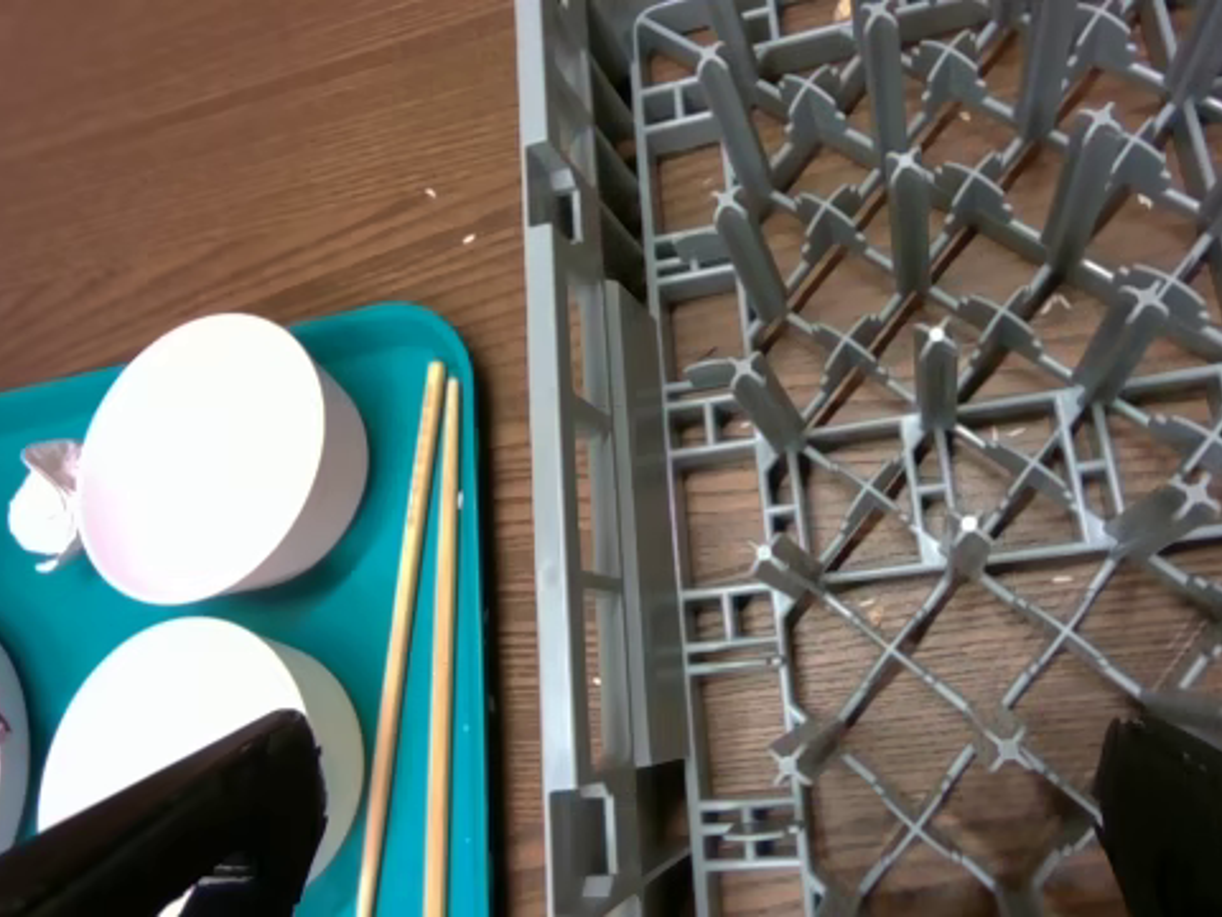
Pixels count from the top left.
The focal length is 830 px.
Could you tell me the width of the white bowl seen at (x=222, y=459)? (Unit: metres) 0.118 m
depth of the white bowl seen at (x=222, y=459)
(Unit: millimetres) 359 mm
